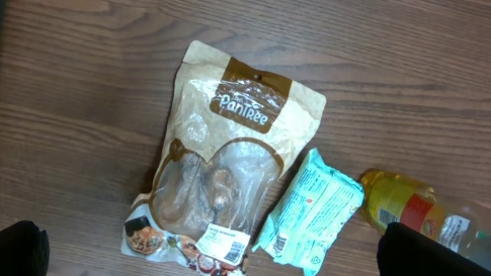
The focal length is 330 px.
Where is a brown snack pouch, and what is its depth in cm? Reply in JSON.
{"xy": [246, 113], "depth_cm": 33.6}
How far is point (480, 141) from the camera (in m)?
0.374
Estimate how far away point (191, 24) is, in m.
0.340
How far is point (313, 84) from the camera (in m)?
0.355
